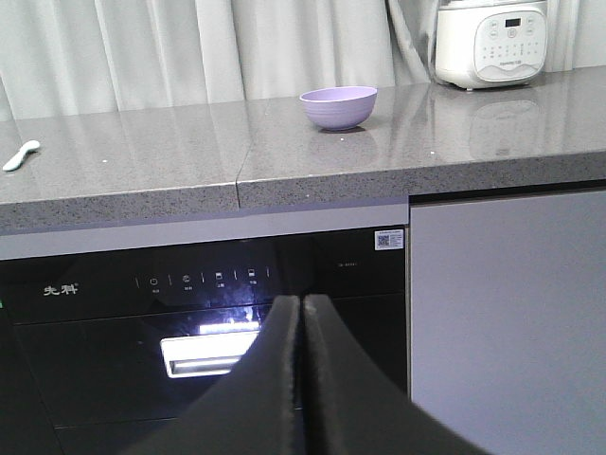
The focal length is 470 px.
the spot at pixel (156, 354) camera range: 73.5 centimeters
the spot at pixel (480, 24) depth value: 92.9 centimeters
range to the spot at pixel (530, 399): 77.0 centimeters
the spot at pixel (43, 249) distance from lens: 65.7 centimeters
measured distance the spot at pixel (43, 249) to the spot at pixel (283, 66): 73.4 centimeters
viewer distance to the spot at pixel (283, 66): 117.8 centimeters
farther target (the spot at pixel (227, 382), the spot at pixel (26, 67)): The spot at pixel (26, 67)
